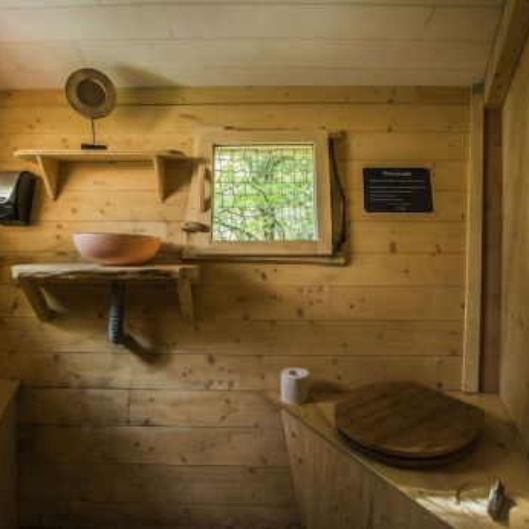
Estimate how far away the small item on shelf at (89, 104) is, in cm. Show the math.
Edge pixels: (81, 68), (105, 150)
Actual size ≈ 34.7 cm
Apparent size = √((105 - 81)² + (150 - 68)²) = 85 px
Focal length ≈ 410 px
Depth = focal length × actual size / apparent size = 410 × 34.7 / 85 = 167.4 cm
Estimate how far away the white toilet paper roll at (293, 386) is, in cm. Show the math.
Edge pixels: (294, 367), (294, 404)
Actual size ≈ 14.6 cm
Apparent size = 404 - 367 = 37 px
Depth = focal length × actual size / apparent size = 410 × 14.6 / 37 = 161.8 cm
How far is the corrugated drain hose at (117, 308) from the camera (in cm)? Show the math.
Edge pixels: (117, 279), (115, 344)
Actual size ≈ 25.8 cm
Apparent size = √((117 - 115)² + (344 - 279)²) = 65 px
Depth = focal length × actual size / apparent size = 410 × 25.8 / 65 = 162.7 cm
